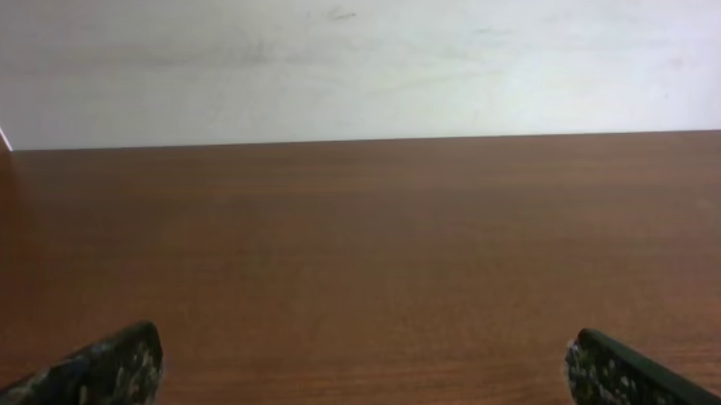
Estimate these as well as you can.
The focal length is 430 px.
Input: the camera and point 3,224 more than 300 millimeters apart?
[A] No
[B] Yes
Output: [B] Yes
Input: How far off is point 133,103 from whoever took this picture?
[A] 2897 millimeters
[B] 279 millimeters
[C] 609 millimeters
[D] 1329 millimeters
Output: [C] 609 millimeters
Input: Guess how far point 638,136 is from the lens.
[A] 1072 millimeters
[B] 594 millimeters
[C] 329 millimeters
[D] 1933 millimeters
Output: [B] 594 millimeters
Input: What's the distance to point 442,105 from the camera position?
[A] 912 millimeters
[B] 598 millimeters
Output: [B] 598 millimeters
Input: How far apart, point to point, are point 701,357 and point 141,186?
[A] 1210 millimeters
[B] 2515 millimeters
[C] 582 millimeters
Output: [C] 582 millimeters
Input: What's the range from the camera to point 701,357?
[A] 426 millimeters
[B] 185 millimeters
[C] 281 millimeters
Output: [C] 281 millimeters
